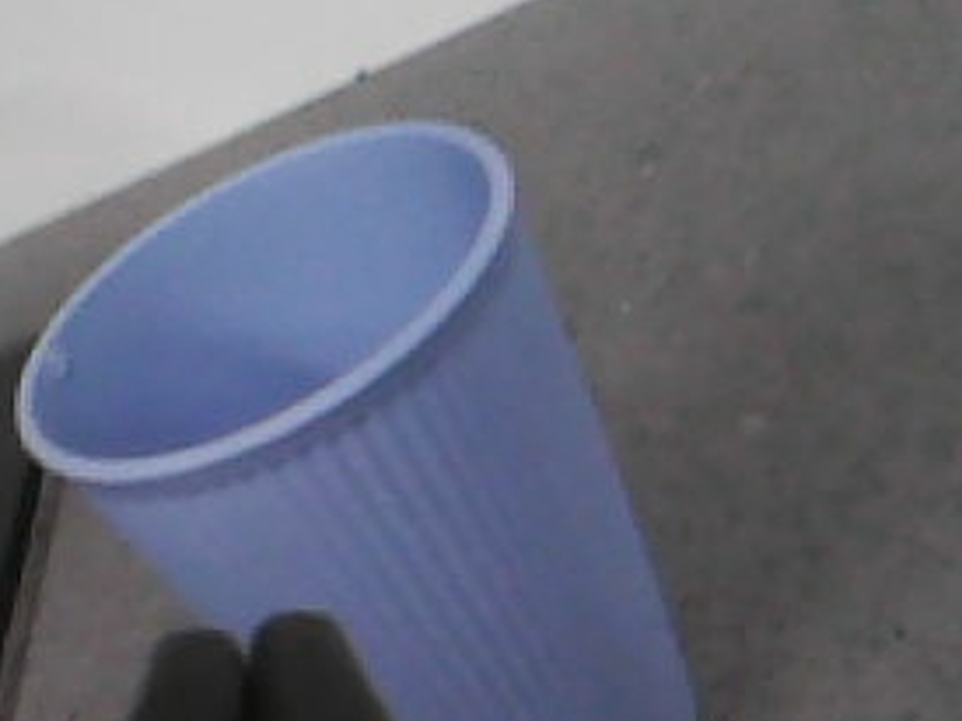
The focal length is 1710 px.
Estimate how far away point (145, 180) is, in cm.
60.5
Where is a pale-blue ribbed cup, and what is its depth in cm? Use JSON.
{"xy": [306, 302], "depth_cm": 29.1}
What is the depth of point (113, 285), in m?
0.28
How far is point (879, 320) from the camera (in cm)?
34.7
